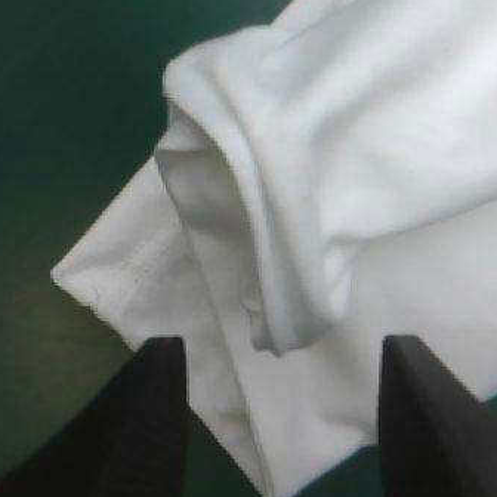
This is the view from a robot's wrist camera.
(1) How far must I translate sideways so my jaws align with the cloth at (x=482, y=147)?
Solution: Right 4.9 cm.
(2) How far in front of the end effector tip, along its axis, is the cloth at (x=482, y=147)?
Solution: 7.3 cm.
